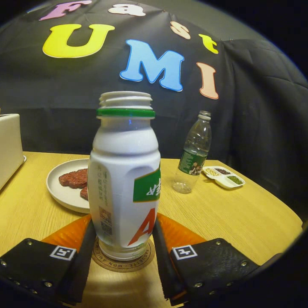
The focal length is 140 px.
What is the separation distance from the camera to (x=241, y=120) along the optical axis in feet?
2.790

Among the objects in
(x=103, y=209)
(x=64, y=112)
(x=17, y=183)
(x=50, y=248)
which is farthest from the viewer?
(x=64, y=112)

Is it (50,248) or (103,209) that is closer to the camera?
(50,248)

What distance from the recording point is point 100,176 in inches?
3.21

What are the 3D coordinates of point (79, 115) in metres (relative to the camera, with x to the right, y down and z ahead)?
(-0.262, -0.166, 0.436)

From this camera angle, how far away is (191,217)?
0.784 ft

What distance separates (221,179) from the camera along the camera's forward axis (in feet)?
1.406

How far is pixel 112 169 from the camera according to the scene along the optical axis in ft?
0.254

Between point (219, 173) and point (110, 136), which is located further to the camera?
point (219, 173)

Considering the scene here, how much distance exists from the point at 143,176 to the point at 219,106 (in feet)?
3.026

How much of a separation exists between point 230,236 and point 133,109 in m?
0.291

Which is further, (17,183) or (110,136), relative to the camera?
(17,183)

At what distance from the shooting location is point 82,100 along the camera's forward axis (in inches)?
16.69

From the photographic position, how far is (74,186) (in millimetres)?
235

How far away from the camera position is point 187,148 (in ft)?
1.052

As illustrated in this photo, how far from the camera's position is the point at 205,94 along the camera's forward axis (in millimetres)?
713

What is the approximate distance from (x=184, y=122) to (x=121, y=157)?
668 mm

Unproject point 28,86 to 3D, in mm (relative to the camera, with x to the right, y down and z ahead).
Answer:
(-424, -292, 287)

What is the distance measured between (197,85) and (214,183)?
589 mm

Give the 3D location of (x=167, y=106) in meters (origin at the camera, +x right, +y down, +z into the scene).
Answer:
(0.070, -0.251, 0.619)

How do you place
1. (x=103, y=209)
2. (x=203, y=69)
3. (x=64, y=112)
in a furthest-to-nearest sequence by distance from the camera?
1. (x=203, y=69)
2. (x=64, y=112)
3. (x=103, y=209)

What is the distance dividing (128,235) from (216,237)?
196 mm

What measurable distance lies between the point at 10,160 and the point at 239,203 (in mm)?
589
